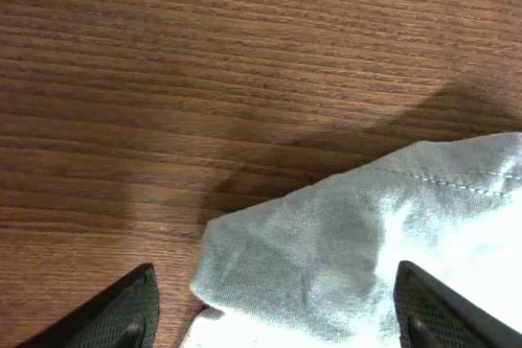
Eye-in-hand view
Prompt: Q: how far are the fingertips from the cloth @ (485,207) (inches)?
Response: 3.1

